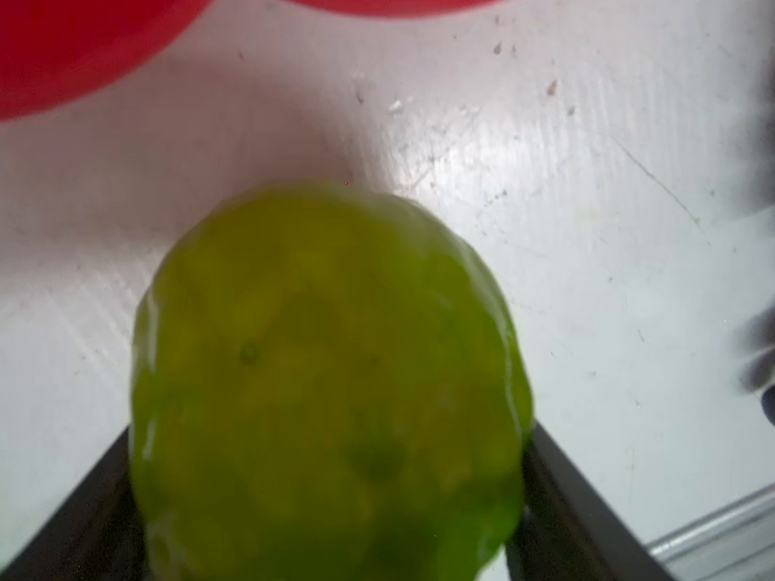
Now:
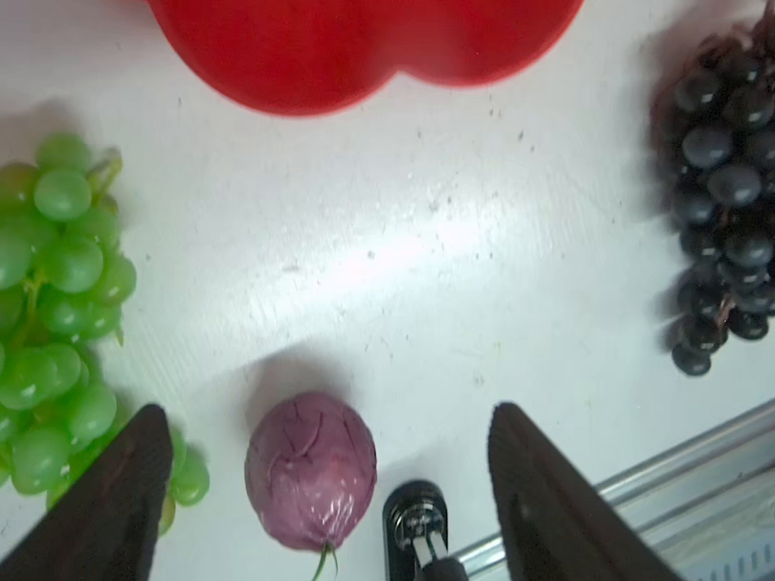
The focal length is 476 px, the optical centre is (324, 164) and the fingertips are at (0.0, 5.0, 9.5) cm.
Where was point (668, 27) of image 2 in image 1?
out of view
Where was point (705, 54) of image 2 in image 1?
out of view
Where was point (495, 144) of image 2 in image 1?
[504, 99]
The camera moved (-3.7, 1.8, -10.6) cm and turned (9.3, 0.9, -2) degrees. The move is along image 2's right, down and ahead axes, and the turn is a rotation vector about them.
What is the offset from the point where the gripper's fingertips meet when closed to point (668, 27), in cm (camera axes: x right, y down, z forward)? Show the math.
Match in image 1: out of view, so can't triangulate
Estimated depth ≈ 24.2 cm
Right of the camera ≈ 17.5 cm
Down from the camera ≈ -6.6 cm
Offset = (right, down, depth) - fingertips = (17.5, -6.6, 24.2) - (0.0, 5.0, 9.5) = (17.5, -11.6, 14.7) cm
If I closed now, would that point be between the fingertips? no
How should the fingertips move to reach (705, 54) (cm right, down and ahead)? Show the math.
Match in image 1: out of view, so can't triangulate
Estimated depth ≈ 22.7 cm
Right of the camera ≈ 18.2 cm
Down from the camera ≈ -5.0 cm
Offset = (right, down, depth) - fingertips = (18.2, -5.0, 22.7) - (0.0, 5.0, 9.5) = (18.2, -10.0, 13.2) cm
If I closed now, would that point be between the fingertips? no
